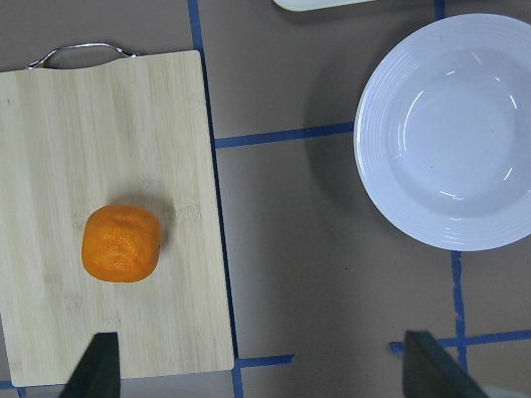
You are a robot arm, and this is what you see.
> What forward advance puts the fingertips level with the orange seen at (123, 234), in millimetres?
Around 254 millimetres to go.
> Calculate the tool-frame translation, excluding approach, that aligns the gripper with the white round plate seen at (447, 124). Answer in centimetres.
Move 21 centimetres to the right and 7 centimetres up.
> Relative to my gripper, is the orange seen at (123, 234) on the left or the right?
Hmm, left.
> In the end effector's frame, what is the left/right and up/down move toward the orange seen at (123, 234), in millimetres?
Aligning the claw with the orange seen at (123, 234) in the end effector's frame takes 102 millimetres to the left and 23 millimetres down.
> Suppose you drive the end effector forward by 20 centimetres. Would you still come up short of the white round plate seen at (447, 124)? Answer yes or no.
yes
